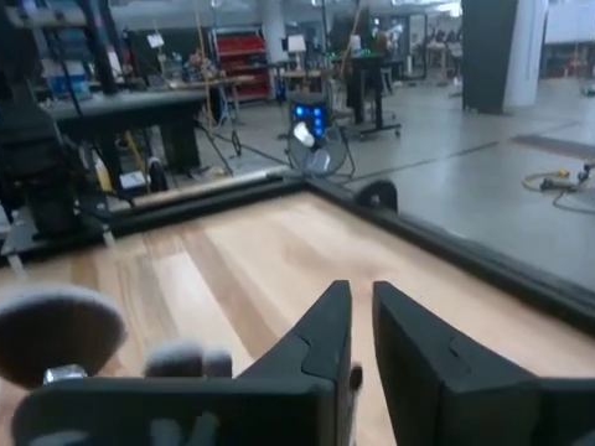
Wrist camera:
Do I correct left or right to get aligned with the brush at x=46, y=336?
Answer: left
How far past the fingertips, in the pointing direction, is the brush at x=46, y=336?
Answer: about 0.045 meters
